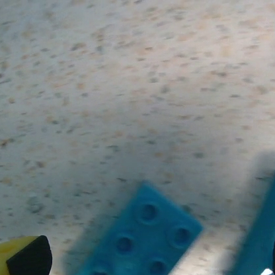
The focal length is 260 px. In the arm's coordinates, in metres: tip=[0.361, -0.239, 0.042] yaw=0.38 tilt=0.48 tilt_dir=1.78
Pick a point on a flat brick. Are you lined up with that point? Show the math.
Flat brick: at (131, 262)
Going straight down, the gripper lands at: (158, 236)
Offset right in the image ≈ -0.012 m
Offset up in the image ≈ -0.011 m
Image right, in the arm's axes = (cos(yaw), sin(yaw)) = (cos(0.38), sin(0.38)) = (0.929, 0.371)
Image up, in the arm's axes = (-sin(yaw), cos(yaw)) = (-0.371, 0.929)
Move = offset right × image right + offset up × image up = -0.012 × (0.929, 0.371) + (-0.011) × (-0.371, 0.929) = (-0.007, -0.015) m
New position = tip + move = (0.361, -0.239) + (-0.007, -0.015) = (0.354, -0.254) m
Distance to move = √((-0.007)² + (-0.015)²) = 0.017 m
Lined up (within 0.02 m)? 0.017 < 0.02, so yes
